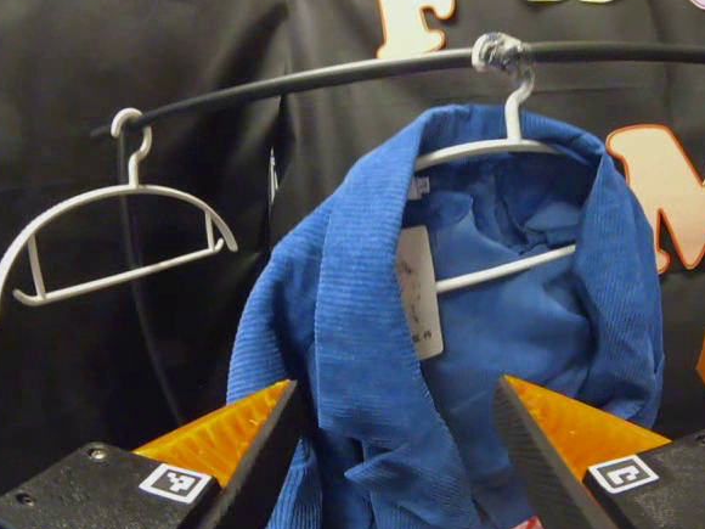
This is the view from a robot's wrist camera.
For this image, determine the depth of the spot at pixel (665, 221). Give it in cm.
48.7cm
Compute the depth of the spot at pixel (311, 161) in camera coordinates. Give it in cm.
84.5cm
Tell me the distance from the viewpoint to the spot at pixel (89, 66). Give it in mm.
415mm
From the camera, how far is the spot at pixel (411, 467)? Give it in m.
0.199m
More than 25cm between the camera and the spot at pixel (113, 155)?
yes
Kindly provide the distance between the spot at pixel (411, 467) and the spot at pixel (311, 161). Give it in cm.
77.1cm
